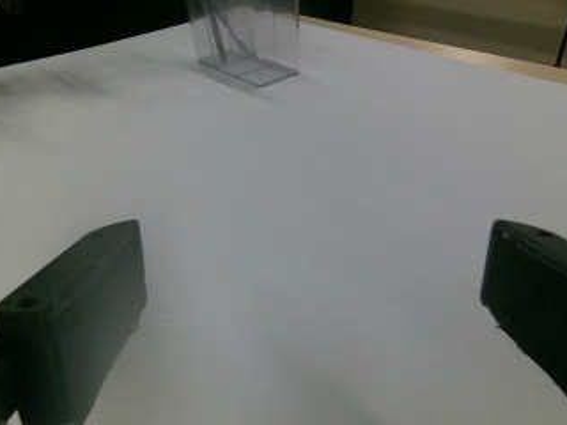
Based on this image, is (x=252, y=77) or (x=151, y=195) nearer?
(x=151, y=195)

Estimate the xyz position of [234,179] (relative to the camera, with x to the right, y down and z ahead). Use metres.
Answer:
(-0.034, -0.023, 0.268)

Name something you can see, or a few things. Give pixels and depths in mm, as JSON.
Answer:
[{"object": "organizer", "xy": [245, 41], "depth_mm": 371}]

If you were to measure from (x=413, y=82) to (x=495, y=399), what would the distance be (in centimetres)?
31.1

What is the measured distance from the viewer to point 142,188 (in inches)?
10.52

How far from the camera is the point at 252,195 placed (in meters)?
0.252

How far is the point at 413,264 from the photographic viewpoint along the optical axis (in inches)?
7.80

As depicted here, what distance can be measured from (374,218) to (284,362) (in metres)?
0.103

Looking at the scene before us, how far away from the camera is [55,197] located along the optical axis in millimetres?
265

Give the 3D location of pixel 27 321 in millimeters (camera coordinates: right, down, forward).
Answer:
(-40, 17, 60)

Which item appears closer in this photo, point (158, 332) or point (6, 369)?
point (6, 369)

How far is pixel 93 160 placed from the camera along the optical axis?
11.86 inches

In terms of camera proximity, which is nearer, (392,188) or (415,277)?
(415,277)

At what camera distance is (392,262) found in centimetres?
20.0

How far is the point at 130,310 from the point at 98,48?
0.565m

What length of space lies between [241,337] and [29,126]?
0.318 meters

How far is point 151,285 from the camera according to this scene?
19.9 centimetres

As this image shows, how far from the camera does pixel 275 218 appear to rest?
23.3 cm
